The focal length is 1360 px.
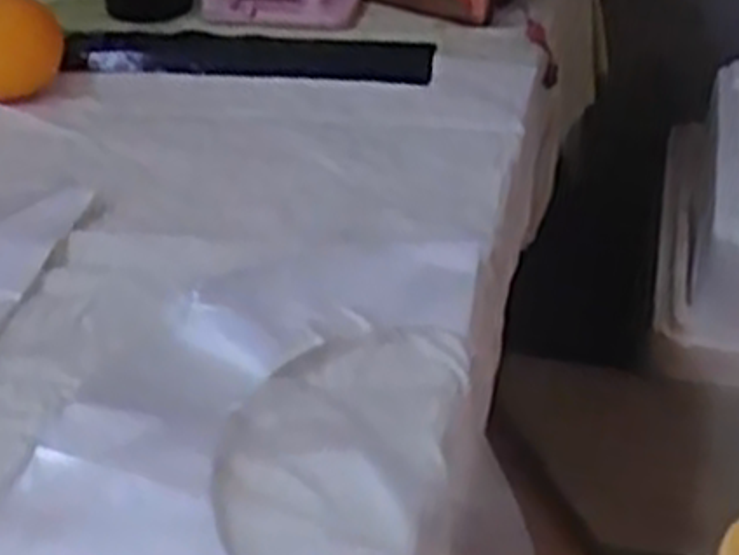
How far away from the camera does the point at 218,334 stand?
0.646 metres

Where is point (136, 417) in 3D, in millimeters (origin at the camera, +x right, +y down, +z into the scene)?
(-100, 60, 596)

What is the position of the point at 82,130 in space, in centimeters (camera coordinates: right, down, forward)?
(-17.0, -8.8, 81.7)

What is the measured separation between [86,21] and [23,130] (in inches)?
6.10

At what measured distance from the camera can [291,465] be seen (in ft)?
1.905

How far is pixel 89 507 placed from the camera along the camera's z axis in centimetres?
56.2

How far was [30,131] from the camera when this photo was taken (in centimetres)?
80.5

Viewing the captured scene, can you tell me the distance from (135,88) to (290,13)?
0.129 m

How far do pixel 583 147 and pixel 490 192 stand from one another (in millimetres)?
427

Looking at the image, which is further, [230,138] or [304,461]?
[230,138]

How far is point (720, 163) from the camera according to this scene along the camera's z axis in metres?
0.991

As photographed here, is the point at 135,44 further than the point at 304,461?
Yes

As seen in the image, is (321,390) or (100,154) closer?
(321,390)

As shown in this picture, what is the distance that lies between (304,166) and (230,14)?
0.716 ft

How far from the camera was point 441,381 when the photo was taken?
622 mm

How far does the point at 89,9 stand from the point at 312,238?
1.077 ft

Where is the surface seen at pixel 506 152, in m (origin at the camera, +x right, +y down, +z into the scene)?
(0.082, -0.075, 0.808)

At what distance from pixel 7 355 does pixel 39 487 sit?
0.119m

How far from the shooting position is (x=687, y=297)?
0.984m

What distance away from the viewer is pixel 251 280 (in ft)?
2.207

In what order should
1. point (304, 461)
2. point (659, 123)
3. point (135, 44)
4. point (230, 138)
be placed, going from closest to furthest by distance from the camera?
1. point (304, 461)
2. point (230, 138)
3. point (135, 44)
4. point (659, 123)

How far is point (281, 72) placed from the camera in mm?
850

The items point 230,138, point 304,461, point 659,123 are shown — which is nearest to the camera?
point 304,461
